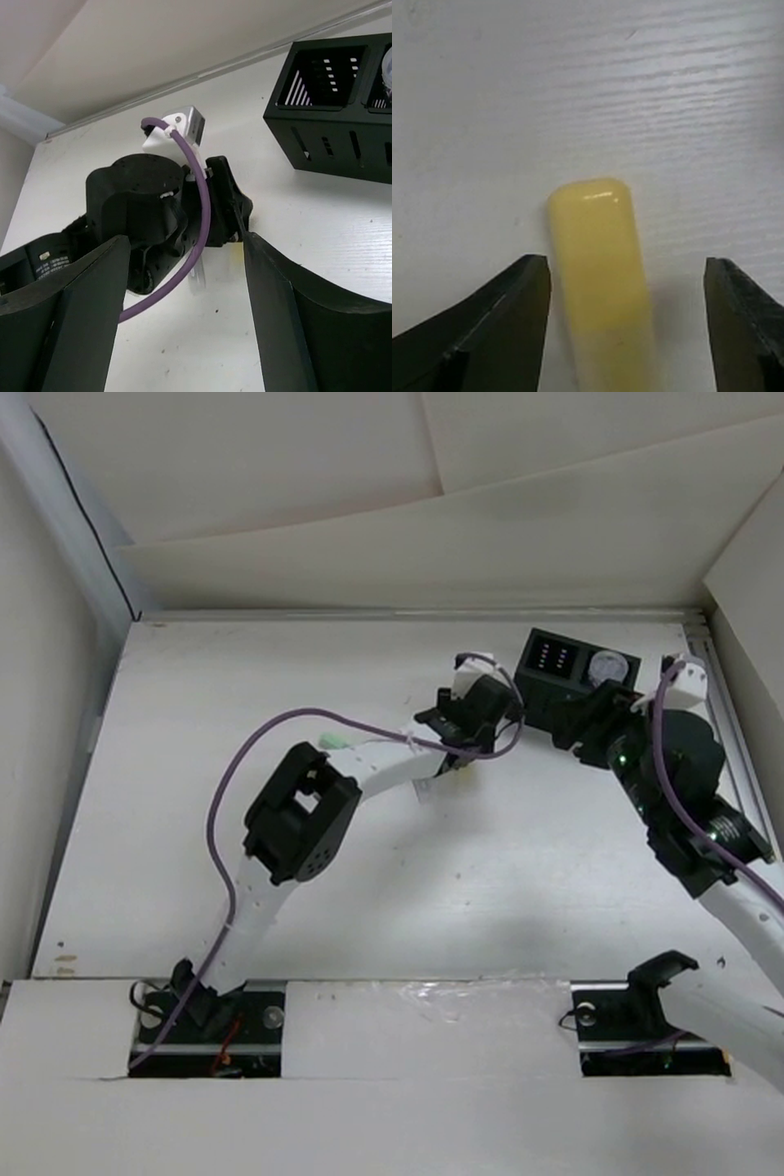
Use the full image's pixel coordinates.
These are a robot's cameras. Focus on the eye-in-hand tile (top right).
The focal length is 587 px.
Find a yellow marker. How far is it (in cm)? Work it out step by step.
Location: (607, 346)
Opposite edges: (576, 375), (655, 360)
Apparent size = √((655 - 576)² + (375 - 360)²) = 80 px
Actual size ≈ 2.5 cm
Distance from the camera = focal length · actual size / apparent size = 587 · 2.5 / 80 = 18.3 cm
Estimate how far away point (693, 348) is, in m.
0.18
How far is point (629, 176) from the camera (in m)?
0.18
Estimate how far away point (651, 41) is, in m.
0.18
